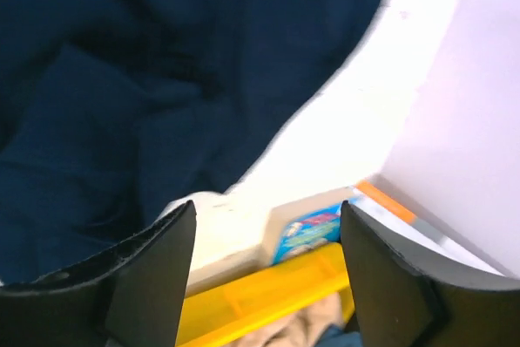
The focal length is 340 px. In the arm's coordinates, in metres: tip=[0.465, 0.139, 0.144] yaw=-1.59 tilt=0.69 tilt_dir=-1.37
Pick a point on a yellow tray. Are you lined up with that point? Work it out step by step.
Yellow tray: at (221, 315)
Spot straight below the gripper: (155, 105)
Error right in the picture ≈ -0.003 m
Error up in the picture ≈ -0.215 m
Picture right, in the arm's axes = (cos(yaw), sin(yaw)) = (cos(-1.59), sin(-1.59)) = (-0.019, -1.000)
Picture up, in the arm's axes = (-sin(yaw), cos(yaw)) = (1.000, -0.019)
Move = error right × picture right + error up × picture up = -0.003 × (-0.019, -1.000) + (-0.215) × (1.000, -0.019) = (-0.215, 0.007) m
Target = tip + move = (0.465, 0.139) + (-0.215, 0.007) = (0.250, 0.146) m
Distance to move = √((-0.215)² + 0.007²) = 0.215 m
Lined up (within 0.02 m)? 0.215 ≥ 0.02, so no
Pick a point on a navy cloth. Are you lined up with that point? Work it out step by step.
Navy cloth: at (231, 37)
Spot straight below the gripper: (155, 105)
Error right in the picture ≈ 0.061 m
Error up in the picture ≈ 0.028 m
Picture right, in the arm's axes = (cos(yaw), sin(yaw)) = (cos(-1.59), sin(-1.59)) = (-0.019, -1.000)
Picture up, in the arm's axes = (-sin(yaw), cos(yaw)) = (1.000, -0.019)
Move = error right × picture right + error up × picture up = 0.061 × (-0.019, -1.000) + 0.028 × (1.000, -0.019) = (0.027, -0.062) m
Target = tip + move = (0.465, 0.139) + (0.027, -0.062) = (0.492, 0.077) m
Distance to move = √(0.027² + (-0.062)²) = 0.068 m
Lined up (within 0.02 m)? 0.068 ≥ 0.02, so no
